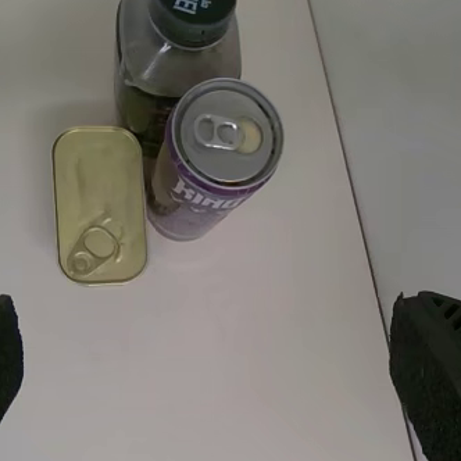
[request] For someone facing the lens head-on, which arm, right or left, would have to reach across their body to touch the round-cornered gold tin near (97,160)?
[reply] left
[request] To look directly at the round-cornered gold tin near (97,160), should a person sharing the camera's viewpoint turn right or left?
[reply] left
